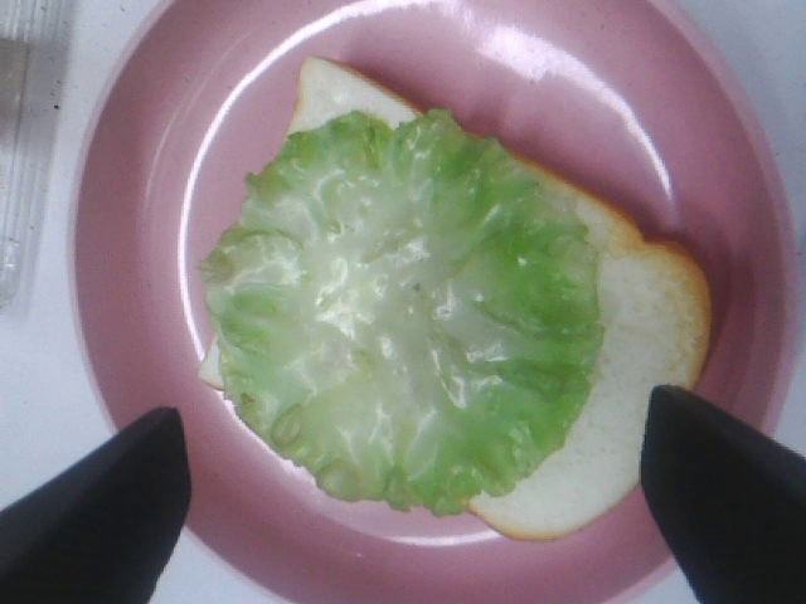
[request] Tell me if the lettuce is wider than 5 cm. Return a boolean.
[reply] true
[request] How far away from the viewer does the plate sit, in cm?
[reply] about 17.0 cm
[request] For this image, determine the depth of the bread slice near (652, 288). (in cm)
[reply] about 15.8 cm
[request] Estimate the distance between the camera and the lettuce. (in cm)
[reply] about 17.2 cm
